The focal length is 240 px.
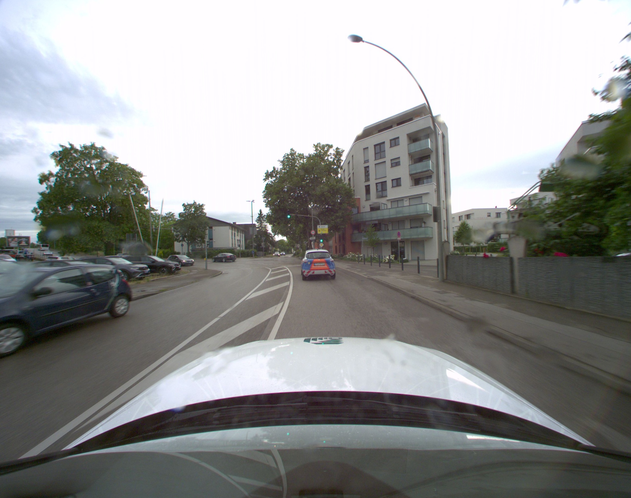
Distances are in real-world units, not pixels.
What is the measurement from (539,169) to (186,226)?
56.1 m

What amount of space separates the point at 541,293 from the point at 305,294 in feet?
21.0

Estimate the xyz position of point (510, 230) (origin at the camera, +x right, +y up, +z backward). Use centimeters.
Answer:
(640, 58, -793)

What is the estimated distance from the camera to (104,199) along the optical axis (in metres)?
27.6

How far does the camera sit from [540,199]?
7311 mm

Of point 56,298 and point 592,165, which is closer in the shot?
point 56,298

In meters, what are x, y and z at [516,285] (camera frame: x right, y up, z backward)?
(5.54, -1.06, -6.64)

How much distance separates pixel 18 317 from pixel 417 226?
1310 inches

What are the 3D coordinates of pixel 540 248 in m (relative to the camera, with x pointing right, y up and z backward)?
(6.71, -0.03, -7.19)

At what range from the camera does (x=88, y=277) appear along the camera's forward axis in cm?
561

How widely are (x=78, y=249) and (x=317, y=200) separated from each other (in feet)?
92.5

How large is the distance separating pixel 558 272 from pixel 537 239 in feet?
8.93

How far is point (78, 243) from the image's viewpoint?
26045mm

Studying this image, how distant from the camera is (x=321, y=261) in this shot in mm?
11334

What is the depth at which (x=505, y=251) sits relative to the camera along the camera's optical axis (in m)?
7.19

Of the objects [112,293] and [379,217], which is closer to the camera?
[112,293]

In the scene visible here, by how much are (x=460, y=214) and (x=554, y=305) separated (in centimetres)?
7192

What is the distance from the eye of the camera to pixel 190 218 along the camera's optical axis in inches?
2000

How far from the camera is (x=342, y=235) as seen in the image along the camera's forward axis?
39458 millimetres

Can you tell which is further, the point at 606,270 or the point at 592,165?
the point at 592,165

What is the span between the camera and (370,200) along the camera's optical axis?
3562cm

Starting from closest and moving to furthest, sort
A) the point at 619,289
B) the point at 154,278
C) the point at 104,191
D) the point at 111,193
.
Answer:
the point at 619,289 → the point at 154,278 → the point at 104,191 → the point at 111,193

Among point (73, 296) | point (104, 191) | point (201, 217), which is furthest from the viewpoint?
point (201, 217)
